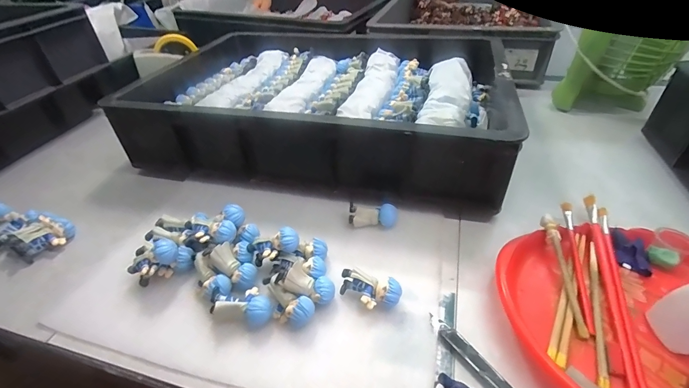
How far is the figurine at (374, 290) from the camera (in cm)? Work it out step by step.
Edges: (341, 276), (402, 292)
Real size ≈ 6.5 cm
Size in the image = √((402 - 341)² + (292 - 276)²) = 63 px
Focal length ≈ 340 px
Depth = focal length · real size / size in the image = 340 · 6.5 / 63 = 35.1 cm
